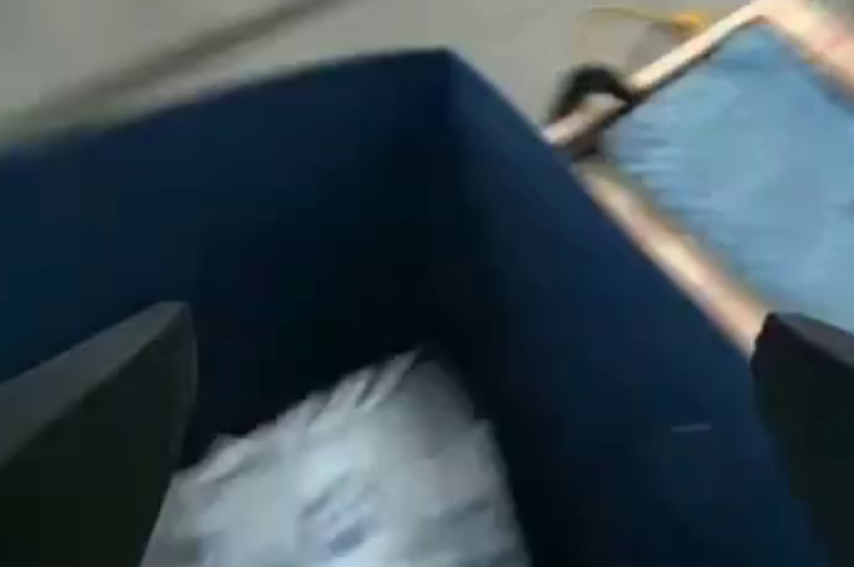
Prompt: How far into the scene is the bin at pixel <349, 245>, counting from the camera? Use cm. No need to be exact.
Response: 42 centimetres, roughly.

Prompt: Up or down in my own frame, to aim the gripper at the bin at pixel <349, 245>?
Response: Move down.

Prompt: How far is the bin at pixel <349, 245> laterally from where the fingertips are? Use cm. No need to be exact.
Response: Just about 4 centimetres left.

